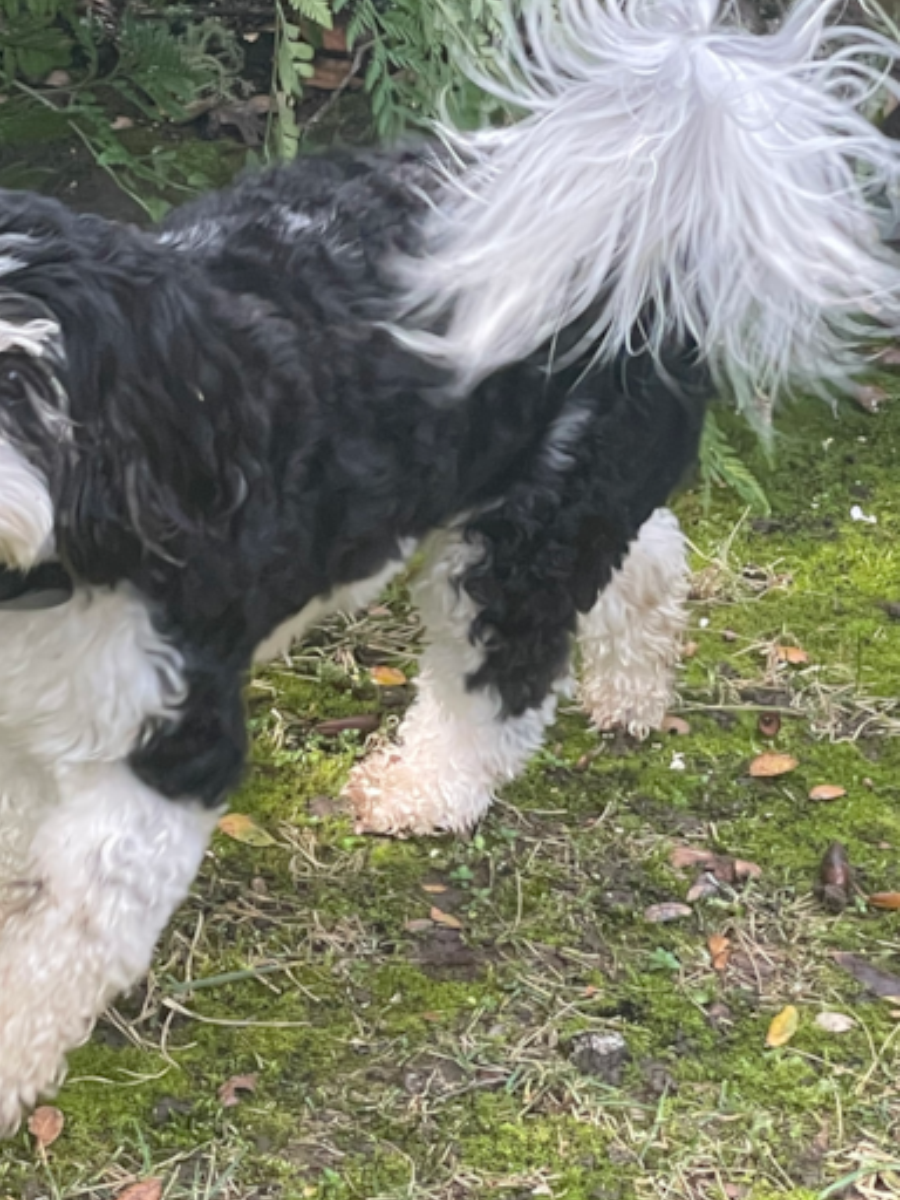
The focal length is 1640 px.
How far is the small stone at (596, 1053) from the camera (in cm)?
284.4
